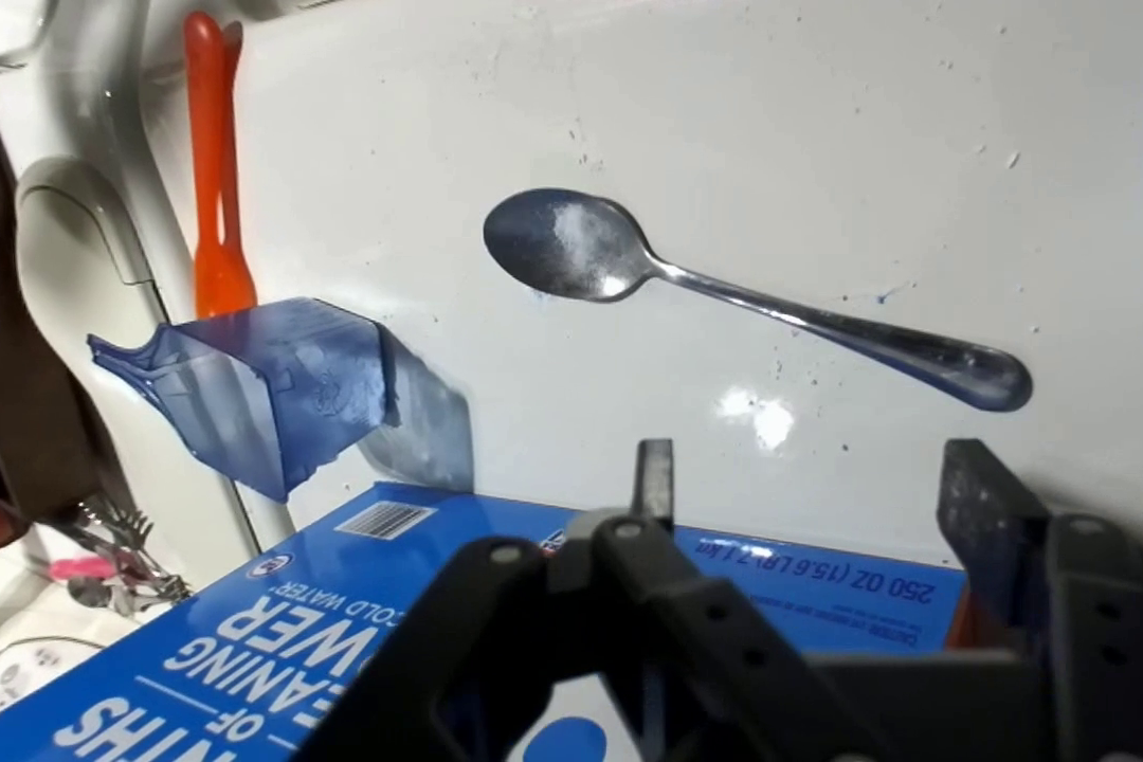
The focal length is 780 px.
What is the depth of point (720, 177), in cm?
24.3
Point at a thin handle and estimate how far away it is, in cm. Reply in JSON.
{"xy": [974, 372], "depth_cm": 22.6}
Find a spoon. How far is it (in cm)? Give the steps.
Pixel: (564, 239)
Endpoints: (484, 221), (1023, 365)
Apparent size = sqrt((1023 - 484)^2 + (365 - 221)^2) = 558 px
Physical size ≈ 19.7 cm
Depth = focal length * physical size / apparent size = 780 * 19.7 / 558 = 27.5 cm
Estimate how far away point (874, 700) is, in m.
0.089
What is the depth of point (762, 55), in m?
0.221
